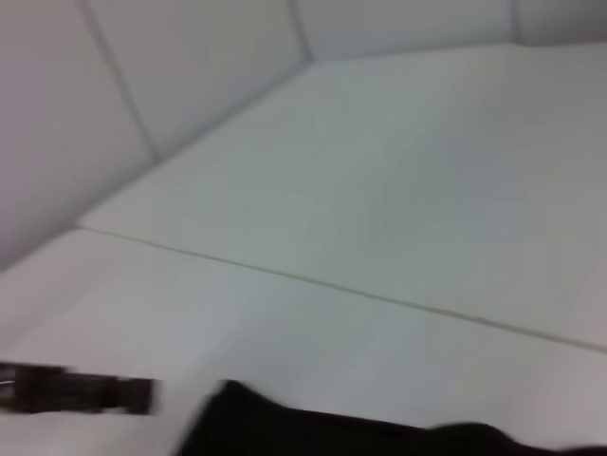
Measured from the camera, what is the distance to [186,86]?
3.095ft

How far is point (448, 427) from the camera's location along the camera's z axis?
1.123 ft

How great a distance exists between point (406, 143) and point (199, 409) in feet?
1.386

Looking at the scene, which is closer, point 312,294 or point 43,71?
point 312,294

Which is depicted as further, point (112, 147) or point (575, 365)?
point (112, 147)

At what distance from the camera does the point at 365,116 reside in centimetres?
82.9

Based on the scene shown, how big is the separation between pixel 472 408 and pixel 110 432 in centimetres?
26.0

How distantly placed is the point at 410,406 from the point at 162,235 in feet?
1.352

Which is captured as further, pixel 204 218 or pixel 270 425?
pixel 204 218

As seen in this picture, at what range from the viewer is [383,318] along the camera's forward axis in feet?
1.465

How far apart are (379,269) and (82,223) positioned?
473 millimetres

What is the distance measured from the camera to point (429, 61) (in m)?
0.946

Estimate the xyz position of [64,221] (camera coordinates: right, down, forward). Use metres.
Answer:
(-0.355, -0.011, 0.841)

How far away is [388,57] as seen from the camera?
3.362 ft

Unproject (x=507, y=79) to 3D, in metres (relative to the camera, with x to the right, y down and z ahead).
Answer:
(0.271, -0.204, 0.790)

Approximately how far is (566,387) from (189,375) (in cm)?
27.1

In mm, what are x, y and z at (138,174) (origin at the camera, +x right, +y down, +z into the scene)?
(-269, -87, 910)

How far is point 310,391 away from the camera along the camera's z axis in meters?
0.402

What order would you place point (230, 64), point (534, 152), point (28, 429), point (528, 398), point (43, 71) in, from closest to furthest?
point (528, 398), point (28, 429), point (534, 152), point (43, 71), point (230, 64)

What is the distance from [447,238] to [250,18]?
66.1 cm

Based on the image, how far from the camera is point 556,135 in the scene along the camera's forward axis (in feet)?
2.035

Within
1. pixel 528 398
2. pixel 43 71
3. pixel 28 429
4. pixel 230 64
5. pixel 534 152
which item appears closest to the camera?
pixel 528 398

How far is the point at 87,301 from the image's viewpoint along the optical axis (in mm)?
602
